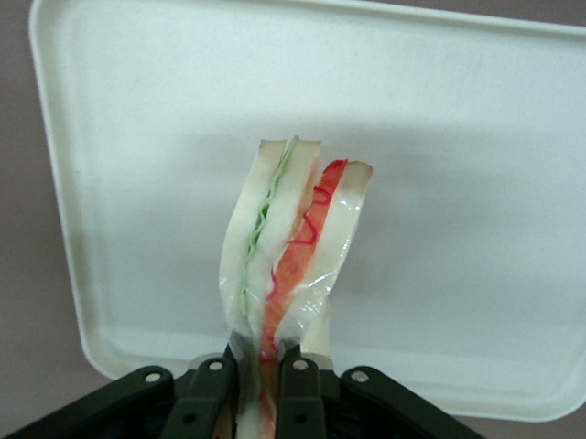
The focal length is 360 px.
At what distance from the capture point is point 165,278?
24.3 centimetres

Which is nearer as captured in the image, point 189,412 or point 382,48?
point 189,412

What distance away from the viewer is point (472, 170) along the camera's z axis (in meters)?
0.209

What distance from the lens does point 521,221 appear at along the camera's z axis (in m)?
0.221

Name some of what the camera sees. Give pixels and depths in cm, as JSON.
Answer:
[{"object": "sandwich", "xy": [288, 248], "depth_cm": 12.6}, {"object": "tray", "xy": [476, 138], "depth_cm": 20.2}]

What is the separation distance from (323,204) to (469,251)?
0.473 ft

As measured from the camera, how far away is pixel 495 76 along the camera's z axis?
0.622ft

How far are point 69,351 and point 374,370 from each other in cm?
26.4

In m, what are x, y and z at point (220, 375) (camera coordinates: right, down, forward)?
(-0.024, 0.048, 0.112)

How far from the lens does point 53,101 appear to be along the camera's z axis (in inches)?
7.87

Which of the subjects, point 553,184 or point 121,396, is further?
point 553,184

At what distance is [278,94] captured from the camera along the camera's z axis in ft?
0.643

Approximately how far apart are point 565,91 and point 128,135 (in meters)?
0.245

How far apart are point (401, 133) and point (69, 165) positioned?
0.199 metres

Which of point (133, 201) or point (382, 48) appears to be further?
point (133, 201)

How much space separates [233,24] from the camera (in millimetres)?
183

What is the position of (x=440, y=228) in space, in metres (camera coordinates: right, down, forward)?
(0.092, 0.002, 0.223)

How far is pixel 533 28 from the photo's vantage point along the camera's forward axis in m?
0.179
